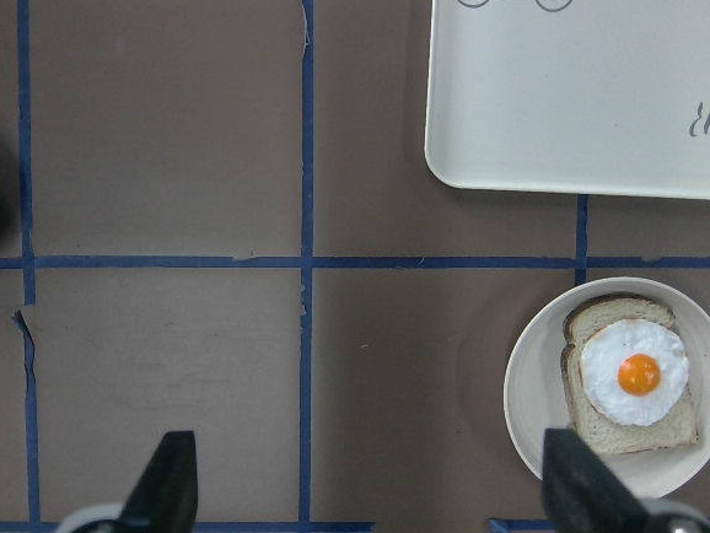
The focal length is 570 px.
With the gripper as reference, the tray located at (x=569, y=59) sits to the right.
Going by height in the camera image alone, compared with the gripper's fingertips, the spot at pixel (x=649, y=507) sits lower.
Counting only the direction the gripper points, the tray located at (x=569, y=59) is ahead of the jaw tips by 14 inches.
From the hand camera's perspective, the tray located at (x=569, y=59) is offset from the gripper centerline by 7 inches up.
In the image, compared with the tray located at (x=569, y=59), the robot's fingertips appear lower.
